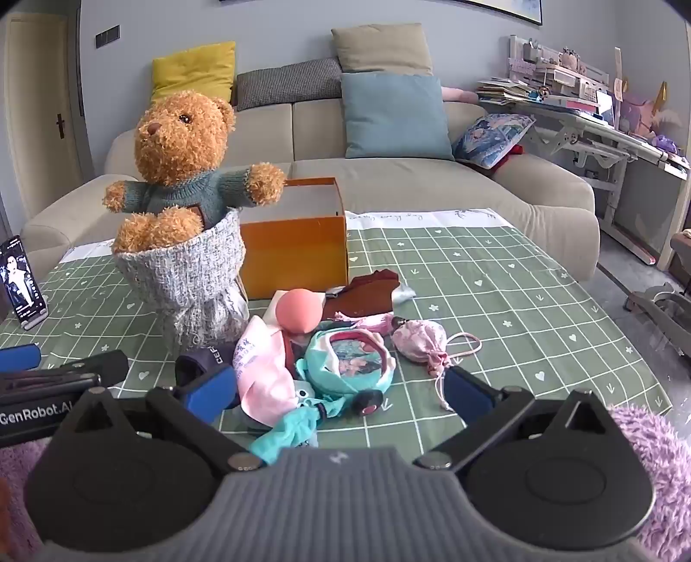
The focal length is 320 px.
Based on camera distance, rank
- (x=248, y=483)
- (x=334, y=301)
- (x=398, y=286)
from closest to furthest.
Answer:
(x=248, y=483), (x=398, y=286), (x=334, y=301)

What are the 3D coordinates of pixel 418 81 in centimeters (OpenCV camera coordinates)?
(32.9, -89.2, 114.3)

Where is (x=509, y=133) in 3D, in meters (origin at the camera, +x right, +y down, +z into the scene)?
(0.636, -0.596, 1.004)

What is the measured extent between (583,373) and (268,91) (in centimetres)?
146.0

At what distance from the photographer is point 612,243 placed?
1.53m

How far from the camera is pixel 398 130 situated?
114.4 cm

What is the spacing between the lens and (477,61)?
125.7 cm

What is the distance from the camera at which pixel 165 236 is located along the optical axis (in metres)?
0.24

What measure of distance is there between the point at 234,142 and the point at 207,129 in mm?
1112

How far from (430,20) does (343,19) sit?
43.5 cm

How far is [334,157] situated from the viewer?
4.167 ft

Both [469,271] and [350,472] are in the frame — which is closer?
[350,472]

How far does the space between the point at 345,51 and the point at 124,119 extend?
1.20 metres

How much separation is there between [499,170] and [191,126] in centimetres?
111.3

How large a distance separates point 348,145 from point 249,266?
36.84 inches

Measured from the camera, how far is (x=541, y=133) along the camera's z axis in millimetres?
1226

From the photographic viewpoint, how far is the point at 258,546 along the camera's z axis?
0.127ft

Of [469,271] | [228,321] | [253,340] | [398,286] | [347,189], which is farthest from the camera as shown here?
[347,189]

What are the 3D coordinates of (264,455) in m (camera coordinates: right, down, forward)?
(-0.057, 0.122, 0.213)

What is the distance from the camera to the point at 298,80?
120.1 centimetres

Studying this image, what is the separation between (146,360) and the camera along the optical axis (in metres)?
0.35

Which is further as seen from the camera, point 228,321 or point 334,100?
point 334,100

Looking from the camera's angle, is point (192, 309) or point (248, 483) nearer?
point (248, 483)
